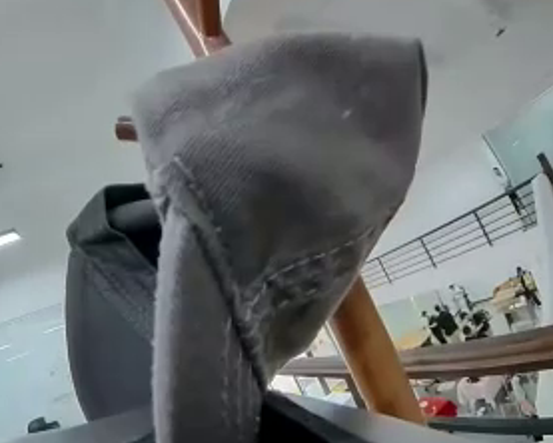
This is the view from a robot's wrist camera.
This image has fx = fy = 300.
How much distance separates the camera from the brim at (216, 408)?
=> 6.7 cm or so.
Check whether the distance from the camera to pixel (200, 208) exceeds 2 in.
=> Yes
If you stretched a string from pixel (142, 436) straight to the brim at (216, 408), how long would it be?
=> The distance is about 2.4 cm.
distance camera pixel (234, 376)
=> It's 7.2 cm away.
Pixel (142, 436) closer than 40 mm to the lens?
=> No
